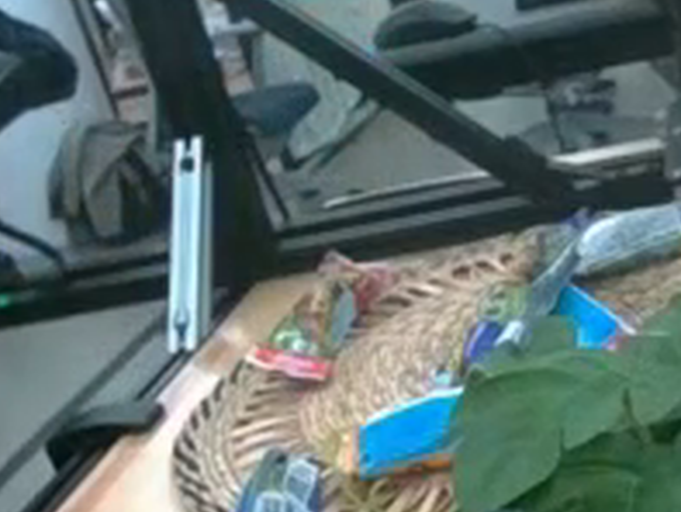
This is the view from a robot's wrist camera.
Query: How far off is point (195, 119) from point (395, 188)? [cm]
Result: 17 centimetres
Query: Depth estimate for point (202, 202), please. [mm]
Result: 799 millimetres
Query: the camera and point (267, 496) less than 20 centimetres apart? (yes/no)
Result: no
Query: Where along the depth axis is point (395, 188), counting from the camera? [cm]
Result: 90 centimetres
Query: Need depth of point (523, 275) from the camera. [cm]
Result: 67 centimetres
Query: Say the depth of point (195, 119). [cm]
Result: 81 centimetres
